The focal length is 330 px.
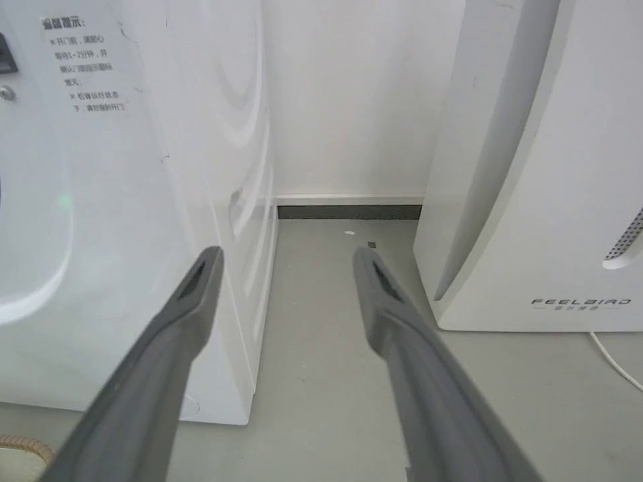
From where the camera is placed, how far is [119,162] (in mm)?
188

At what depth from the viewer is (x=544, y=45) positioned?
330mm

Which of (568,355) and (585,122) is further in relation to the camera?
(568,355)

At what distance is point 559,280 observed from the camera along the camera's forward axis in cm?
49.1

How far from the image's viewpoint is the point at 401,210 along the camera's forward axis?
0.83 meters

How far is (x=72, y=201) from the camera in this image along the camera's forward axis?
205 millimetres

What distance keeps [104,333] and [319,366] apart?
340 millimetres

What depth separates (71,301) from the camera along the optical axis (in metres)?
0.27

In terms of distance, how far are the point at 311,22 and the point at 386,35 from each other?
13.6 cm

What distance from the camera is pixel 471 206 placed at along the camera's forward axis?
465 mm

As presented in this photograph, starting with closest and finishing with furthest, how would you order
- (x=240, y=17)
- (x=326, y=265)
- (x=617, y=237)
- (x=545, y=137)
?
(x=545, y=137)
(x=240, y=17)
(x=617, y=237)
(x=326, y=265)

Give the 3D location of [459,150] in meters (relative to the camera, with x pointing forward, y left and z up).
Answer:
(0.478, -0.189, 0.126)

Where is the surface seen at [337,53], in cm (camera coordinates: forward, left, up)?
(61.6, -3.0, 34.9)

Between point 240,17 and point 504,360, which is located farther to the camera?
point 504,360

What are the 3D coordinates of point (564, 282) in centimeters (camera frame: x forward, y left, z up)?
(49.3, -33.7, -5.7)

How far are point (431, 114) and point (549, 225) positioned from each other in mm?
359

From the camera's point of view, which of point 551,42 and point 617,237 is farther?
point 617,237

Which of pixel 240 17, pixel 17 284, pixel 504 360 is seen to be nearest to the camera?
pixel 17 284

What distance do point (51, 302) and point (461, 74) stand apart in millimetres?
546

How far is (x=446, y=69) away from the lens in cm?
63.4

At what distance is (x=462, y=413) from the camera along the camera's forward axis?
0.06 meters

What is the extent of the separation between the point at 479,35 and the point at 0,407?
33.85 inches

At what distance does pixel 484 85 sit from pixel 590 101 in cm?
11.0
